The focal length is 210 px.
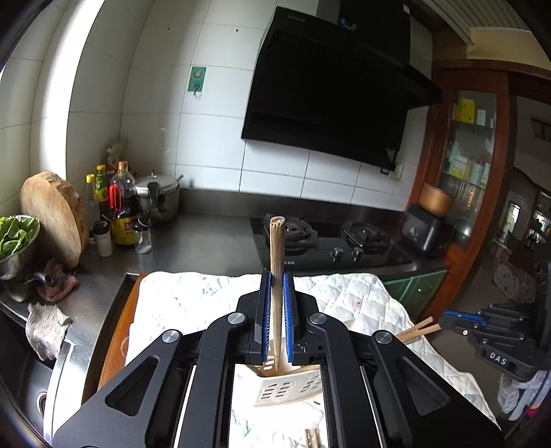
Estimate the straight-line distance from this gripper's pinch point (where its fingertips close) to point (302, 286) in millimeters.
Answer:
494

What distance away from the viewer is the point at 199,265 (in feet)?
2.069

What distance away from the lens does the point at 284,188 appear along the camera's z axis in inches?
43.11

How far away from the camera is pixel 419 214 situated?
3.260ft

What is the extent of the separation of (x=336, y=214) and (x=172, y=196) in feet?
2.871

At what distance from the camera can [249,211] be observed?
1070 millimetres

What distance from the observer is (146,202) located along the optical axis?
71.7 centimetres

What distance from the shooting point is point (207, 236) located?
80.3cm

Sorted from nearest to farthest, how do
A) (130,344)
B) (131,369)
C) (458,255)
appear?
1. (131,369)
2. (130,344)
3. (458,255)

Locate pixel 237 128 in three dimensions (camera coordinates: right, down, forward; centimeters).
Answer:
(-18.7, -44.3, 91.4)

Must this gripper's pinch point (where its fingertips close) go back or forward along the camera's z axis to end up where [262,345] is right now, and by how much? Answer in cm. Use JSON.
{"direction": "back", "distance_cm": 6.0}

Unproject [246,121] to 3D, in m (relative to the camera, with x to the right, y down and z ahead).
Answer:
(-0.139, -0.445, 0.850)

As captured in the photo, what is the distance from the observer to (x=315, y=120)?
35.33 inches

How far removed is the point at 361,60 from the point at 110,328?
125.9 cm

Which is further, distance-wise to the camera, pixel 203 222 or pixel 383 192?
pixel 383 192

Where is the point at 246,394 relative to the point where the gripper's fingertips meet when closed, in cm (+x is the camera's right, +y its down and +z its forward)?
(-4.8, 22.6, 11.3)

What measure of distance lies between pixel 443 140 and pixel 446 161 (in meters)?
0.147

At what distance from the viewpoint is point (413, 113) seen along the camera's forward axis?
106.7 cm

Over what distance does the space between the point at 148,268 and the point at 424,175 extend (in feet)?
5.331

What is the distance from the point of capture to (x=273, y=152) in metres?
1.003

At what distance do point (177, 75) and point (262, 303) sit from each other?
3.507 ft

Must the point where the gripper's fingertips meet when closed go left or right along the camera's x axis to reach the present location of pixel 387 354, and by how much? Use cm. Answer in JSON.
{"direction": "right", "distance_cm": 3.6}

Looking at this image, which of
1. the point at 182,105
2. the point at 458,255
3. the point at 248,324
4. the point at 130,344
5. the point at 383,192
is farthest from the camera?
the point at 383,192

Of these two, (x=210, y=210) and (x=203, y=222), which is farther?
(x=210, y=210)

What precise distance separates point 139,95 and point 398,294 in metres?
1.566

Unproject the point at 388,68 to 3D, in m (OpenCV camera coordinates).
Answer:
(0.487, -0.677, 0.655)

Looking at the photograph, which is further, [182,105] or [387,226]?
[387,226]
